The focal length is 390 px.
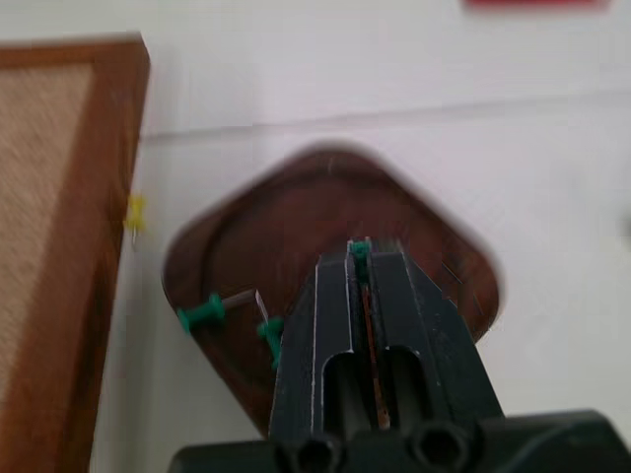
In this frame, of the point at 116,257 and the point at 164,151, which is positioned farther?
the point at 164,151

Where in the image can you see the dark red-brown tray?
[295,212]

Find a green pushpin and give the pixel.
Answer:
(359,248)

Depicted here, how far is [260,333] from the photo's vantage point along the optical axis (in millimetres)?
122

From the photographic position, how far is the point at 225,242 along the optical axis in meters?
0.13

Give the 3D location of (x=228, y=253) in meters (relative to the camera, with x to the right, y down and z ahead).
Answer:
(-0.027, 0.006, 0.126)

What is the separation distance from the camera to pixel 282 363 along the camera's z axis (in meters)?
0.07

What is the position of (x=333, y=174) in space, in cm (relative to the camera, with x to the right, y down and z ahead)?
(0.8, -2.3, 14.4)

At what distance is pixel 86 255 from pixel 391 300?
0.10 m

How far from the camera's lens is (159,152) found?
6.68 inches

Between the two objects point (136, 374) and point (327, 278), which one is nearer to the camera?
point (327, 278)

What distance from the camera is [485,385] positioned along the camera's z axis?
0.06 meters

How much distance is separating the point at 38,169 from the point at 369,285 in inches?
5.29

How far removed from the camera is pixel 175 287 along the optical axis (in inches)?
5.32

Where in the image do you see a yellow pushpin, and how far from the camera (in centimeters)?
[136, 212], 15.1 centimeters

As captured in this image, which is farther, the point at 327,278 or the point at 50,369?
the point at 50,369

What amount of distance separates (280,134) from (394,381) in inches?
5.25

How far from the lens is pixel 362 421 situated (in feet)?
0.20

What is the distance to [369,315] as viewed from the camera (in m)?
0.07

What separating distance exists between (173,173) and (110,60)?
0.206 ft
